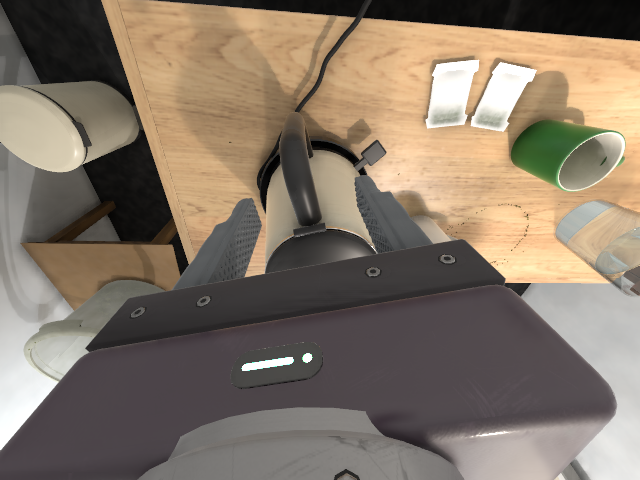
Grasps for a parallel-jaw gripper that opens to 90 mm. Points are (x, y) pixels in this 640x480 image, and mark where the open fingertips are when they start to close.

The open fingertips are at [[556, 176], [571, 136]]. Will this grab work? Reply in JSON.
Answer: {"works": false, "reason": "too_narrow"}

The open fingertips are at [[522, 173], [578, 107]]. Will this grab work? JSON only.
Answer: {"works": false, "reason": "slips"}

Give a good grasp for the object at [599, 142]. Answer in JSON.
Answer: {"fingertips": [[544, 185], [598, 122]]}

